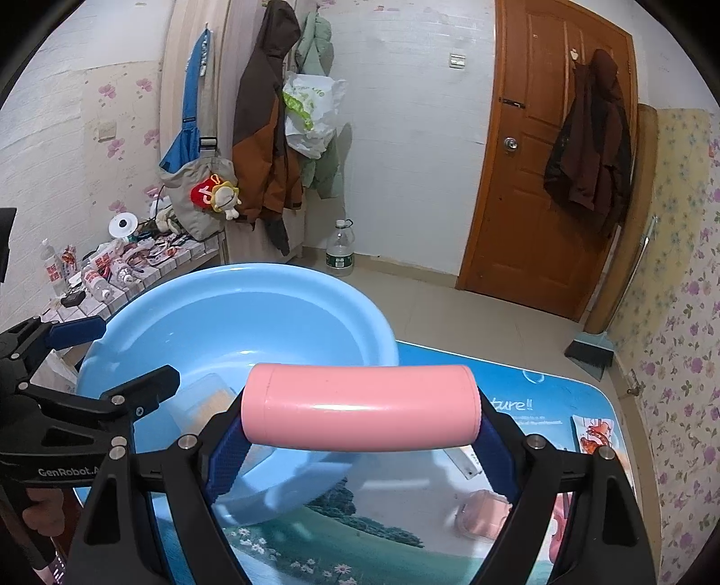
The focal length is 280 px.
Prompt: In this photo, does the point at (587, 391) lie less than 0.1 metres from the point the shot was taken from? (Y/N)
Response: N

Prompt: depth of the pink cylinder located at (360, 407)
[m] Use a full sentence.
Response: In this image, the depth of the pink cylinder located at (360, 407) is roughly 0.089 metres.

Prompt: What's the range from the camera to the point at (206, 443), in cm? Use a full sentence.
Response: From the viewpoint of this photo, the point at (206, 443) is 6.7 centimetres away.

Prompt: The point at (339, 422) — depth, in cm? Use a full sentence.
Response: From where the picture was taken, the point at (339, 422) is about 8.7 centimetres away.

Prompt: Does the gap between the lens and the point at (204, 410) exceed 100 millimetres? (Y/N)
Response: Y

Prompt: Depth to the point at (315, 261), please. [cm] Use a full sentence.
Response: Seen from the camera, the point at (315, 261) lies at a depth of 169.6 centimetres.

